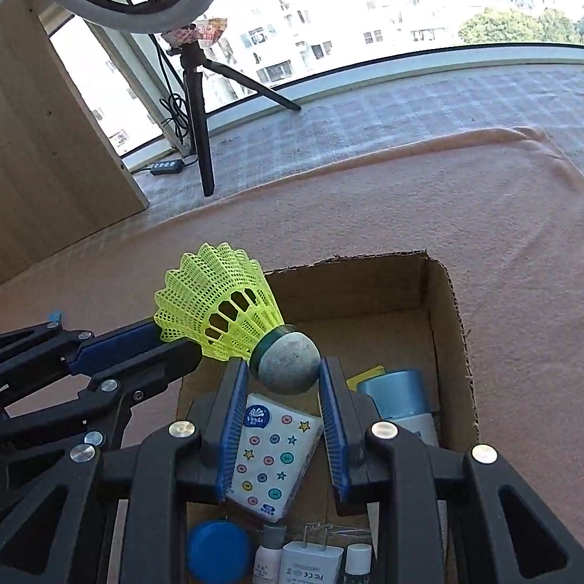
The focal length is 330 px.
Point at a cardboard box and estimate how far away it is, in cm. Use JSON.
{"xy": [455, 316], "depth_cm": 16.6}
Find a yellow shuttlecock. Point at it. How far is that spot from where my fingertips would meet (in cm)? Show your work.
Where the fingertips would meet: at (285, 372), depth ≈ 12.9 cm
Yellow shuttlecock: at (226, 306), depth ≈ 14.2 cm
Ahead = object depth − fingertip depth = 14.2 − 12.9 = 1.3 cm
Right of the fingertips ≈ -2.5 cm
Down from the fingertips ≈ -2.6 cm
Distance = √(ahead² + right² + down²) = √(1.3² + (-2.5)² + (-2.6)²) = 3.8 cm
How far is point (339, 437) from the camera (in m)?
0.077
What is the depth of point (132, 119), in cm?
49.8
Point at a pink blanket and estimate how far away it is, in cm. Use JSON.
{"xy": [522, 284], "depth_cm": 21.5}
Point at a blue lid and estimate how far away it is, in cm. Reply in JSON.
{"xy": [219, 551], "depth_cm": 15.7}
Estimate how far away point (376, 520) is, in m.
0.152
